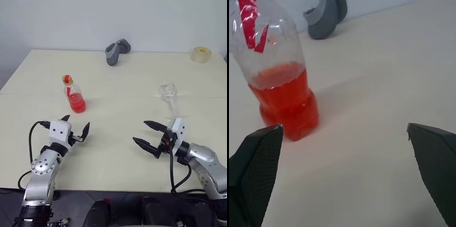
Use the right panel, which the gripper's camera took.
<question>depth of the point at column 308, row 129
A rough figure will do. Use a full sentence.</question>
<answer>The distance between the lens and the point at column 308, row 129 is 0.21 meters.</answer>
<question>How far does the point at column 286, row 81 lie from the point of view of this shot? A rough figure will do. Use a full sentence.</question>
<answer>The point at column 286, row 81 is at a depth of 0.17 meters.</answer>
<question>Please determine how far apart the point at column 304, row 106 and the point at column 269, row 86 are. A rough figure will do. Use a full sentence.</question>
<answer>The straight-line distance between the point at column 304, row 106 and the point at column 269, row 86 is 0.05 meters.</answer>
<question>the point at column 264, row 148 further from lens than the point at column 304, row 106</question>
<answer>No</answer>
